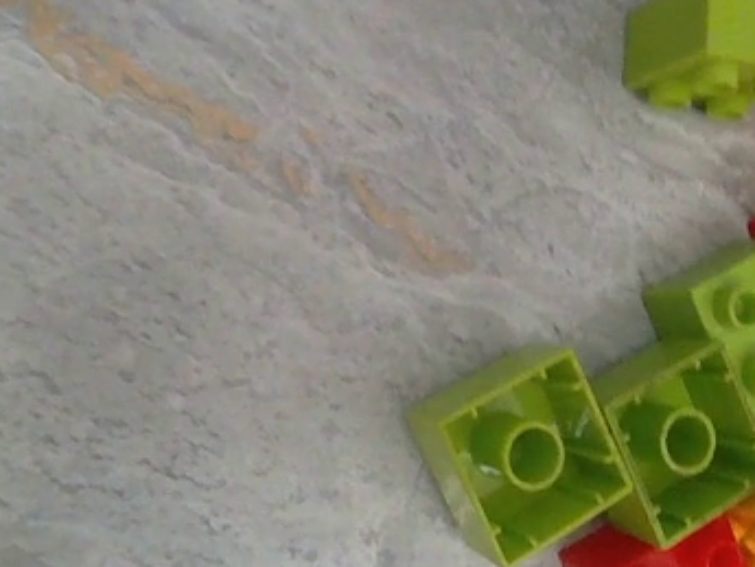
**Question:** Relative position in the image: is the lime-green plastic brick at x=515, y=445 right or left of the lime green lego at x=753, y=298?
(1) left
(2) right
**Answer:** 1

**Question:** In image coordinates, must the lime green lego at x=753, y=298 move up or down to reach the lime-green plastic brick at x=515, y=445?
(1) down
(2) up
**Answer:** 1

